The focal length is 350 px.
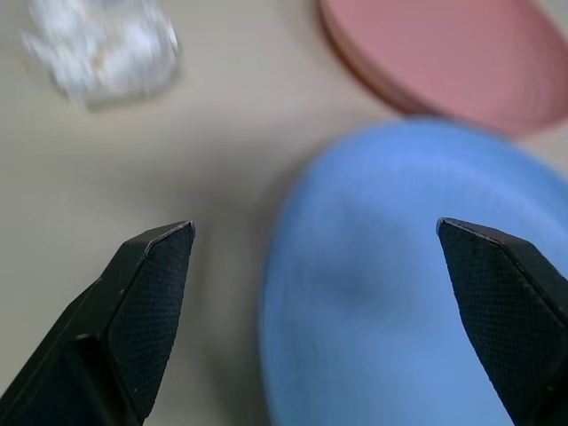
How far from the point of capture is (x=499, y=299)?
0.074 meters

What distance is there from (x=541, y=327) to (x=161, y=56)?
0.173 metres

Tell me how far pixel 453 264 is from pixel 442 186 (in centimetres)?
11.1

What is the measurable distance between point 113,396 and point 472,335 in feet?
0.259

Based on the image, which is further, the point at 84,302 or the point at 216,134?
the point at 216,134

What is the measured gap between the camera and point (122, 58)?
0.511 ft

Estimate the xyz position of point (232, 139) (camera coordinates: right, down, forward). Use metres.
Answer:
(-0.024, -0.034, 0.171)

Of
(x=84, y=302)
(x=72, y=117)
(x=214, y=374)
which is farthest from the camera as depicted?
(x=72, y=117)

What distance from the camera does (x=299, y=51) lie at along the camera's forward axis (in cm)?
22.6

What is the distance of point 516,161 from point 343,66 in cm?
11.9

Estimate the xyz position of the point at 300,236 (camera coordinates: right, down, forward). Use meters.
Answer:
(0.008, 0.011, 0.146)

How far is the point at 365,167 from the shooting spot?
0.556ft

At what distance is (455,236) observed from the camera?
0.094m

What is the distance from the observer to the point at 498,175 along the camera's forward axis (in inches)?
7.94

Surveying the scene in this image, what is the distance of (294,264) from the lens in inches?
5.49

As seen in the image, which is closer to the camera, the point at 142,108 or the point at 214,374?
the point at 214,374

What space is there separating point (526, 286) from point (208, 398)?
0.090m

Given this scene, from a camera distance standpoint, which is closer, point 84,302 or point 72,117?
point 84,302

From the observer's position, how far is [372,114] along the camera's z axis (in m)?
0.218

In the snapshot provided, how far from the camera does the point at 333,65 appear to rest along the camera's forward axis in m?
0.229

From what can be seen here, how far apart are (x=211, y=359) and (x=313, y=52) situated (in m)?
0.196

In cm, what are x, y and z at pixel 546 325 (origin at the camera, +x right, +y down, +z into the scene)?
(4.6, 2.0, 6.0)

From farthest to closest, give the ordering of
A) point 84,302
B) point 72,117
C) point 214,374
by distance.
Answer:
point 72,117 > point 214,374 > point 84,302
